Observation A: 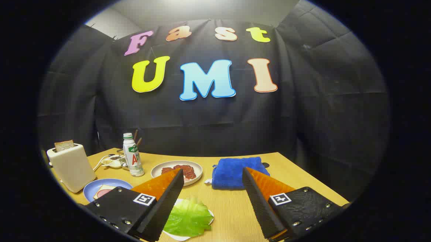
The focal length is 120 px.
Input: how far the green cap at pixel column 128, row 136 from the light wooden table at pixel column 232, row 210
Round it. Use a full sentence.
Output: As the crow flies, the green cap at pixel column 128, row 136 to the light wooden table at pixel column 232, row 210 is 18 inches.
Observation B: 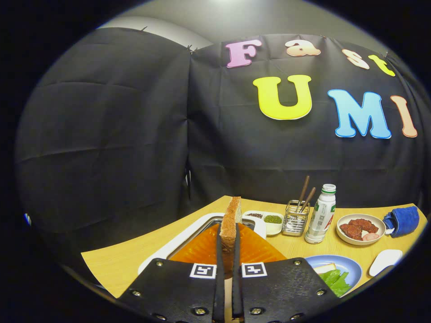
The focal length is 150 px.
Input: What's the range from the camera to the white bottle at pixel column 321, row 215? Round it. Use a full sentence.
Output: Relative to the camera, the white bottle at pixel column 321, row 215 sits at a depth of 11 inches.
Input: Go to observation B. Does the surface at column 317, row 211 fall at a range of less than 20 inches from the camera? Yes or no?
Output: Yes
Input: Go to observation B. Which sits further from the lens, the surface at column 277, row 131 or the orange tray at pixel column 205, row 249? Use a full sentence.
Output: Depth comparison of the orange tray at pixel column 205, row 249 and the surface at column 277, row 131: the farther is the surface at column 277, row 131.
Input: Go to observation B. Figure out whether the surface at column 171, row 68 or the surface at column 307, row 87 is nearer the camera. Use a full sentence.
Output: Out of the surface at column 307, row 87 and the surface at column 171, row 68, closest to the camera is the surface at column 307, row 87.
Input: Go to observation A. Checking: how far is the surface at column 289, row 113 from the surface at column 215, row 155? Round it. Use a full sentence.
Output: The vector from the surface at column 289, row 113 to the surface at column 215, row 155 has a length of 24 inches.
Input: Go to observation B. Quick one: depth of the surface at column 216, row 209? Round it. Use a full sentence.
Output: Looking through the camera, the surface at column 216, row 209 is about 25 inches away.
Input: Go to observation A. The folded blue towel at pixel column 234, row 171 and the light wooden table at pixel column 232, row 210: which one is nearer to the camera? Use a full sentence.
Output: In the depth comparison of the folded blue towel at pixel column 234, row 171 and the light wooden table at pixel column 232, row 210, the closer one is the light wooden table.
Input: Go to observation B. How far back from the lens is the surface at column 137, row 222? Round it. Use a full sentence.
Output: The range from the camera to the surface at column 137, row 222 is 27 inches.
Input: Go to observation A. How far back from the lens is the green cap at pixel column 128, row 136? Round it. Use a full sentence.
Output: From the lens, the green cap at pixel column 128, row 136 is about 15 inches away.
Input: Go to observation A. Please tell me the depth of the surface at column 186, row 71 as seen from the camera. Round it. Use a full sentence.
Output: The distance between the camera and the surface at column 186, row 71 comes out to 30 inches.
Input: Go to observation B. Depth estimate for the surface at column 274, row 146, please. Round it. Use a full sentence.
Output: The camera sees the surface at column 274, row 146 at a depth of 28 inches.
